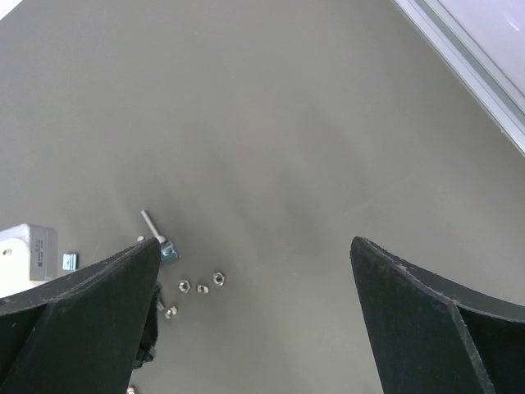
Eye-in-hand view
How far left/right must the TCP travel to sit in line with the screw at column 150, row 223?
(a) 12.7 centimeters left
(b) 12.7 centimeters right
a
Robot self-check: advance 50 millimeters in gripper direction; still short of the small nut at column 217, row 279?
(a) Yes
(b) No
a
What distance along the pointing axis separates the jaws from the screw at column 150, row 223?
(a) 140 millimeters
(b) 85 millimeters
a
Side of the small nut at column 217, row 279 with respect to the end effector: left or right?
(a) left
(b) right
a
